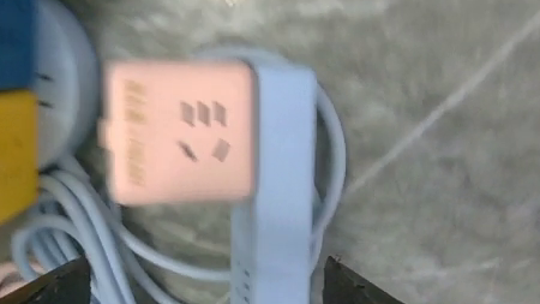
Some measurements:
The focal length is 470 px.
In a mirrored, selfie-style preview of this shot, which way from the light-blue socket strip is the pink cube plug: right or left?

Right

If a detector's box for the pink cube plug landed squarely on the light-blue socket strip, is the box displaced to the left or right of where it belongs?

Right

